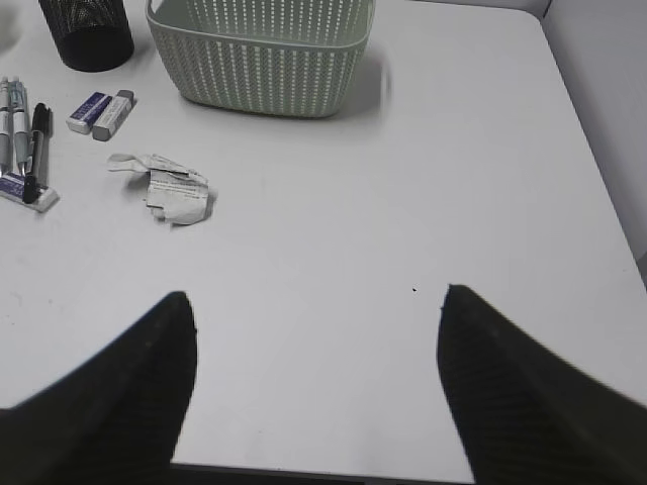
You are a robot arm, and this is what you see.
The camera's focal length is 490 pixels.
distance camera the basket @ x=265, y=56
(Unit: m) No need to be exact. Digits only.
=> 0.43
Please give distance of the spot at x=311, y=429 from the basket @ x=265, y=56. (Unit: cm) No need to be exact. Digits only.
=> 30
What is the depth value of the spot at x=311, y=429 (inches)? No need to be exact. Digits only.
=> 13
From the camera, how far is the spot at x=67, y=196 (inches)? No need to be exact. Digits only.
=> 17
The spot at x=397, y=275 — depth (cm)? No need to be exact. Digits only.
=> 39
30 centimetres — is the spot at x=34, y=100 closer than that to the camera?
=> no
